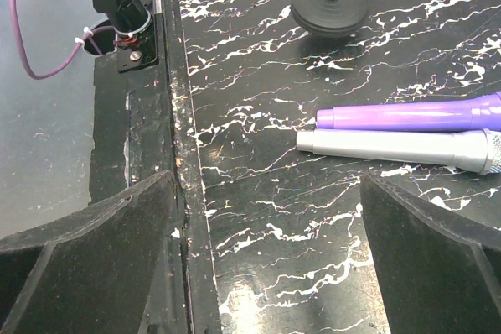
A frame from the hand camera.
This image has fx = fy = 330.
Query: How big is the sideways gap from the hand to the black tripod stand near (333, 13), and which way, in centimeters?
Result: 9.0 cm right to line up with the black tripod stand near (333, 13).
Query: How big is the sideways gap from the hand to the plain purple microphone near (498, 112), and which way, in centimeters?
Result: 25.0 cm right to line up with the plain purple microphone near (498, 112).
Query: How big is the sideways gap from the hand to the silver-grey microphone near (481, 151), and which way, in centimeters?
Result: 22.0 cm right to line up with the silver-grey microphone near (481, 151).
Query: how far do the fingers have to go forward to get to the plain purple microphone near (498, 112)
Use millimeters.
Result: 167 mm.
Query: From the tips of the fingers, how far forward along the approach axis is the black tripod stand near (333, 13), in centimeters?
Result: 33.6 cm in the pointing direction.
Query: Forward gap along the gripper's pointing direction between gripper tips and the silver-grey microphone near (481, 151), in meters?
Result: I'd say 0.124 m.
